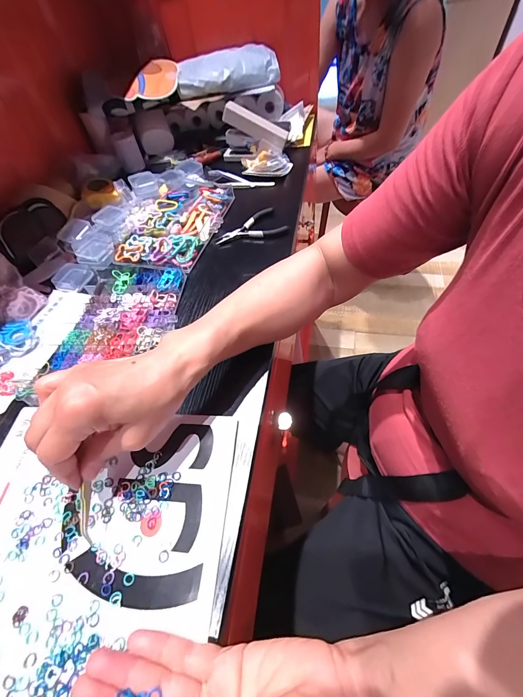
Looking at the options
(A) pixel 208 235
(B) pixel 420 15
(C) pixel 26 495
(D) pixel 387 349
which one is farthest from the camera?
(D) pixel 387 349

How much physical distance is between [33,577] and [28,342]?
261 millimetres

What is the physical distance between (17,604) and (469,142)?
18.97 inches

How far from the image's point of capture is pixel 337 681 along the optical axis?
0.555 feet

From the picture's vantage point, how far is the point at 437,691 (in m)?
0.172

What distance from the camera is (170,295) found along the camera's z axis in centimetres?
40.7

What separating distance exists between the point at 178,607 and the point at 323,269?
331 mm

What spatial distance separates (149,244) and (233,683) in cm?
49.0

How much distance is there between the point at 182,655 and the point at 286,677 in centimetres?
6.7

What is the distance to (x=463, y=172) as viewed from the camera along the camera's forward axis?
224mm

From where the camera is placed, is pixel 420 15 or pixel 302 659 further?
pixel 420 15

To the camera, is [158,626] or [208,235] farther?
[208,235]

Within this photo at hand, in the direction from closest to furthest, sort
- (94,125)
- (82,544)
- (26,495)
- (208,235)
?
1. (82,544)
2. (26,495)
3. (208,235)
4. (94,125)

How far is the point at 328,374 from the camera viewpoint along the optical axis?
61.3cm

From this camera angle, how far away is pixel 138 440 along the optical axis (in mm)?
229

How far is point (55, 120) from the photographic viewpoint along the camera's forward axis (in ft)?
1.820

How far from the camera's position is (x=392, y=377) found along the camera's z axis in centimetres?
43.0

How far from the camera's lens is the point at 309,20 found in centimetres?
71.4

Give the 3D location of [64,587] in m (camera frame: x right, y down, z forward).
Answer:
(-0.154, 0.187, 0.232)

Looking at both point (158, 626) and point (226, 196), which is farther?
point (226, 196)

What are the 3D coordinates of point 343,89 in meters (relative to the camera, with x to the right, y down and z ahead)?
(0.239, -0.753, 0.860)

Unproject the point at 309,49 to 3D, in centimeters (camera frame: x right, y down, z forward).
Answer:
(12.2, -76.3, 75.6)

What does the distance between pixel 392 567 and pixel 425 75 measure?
3.517 ft
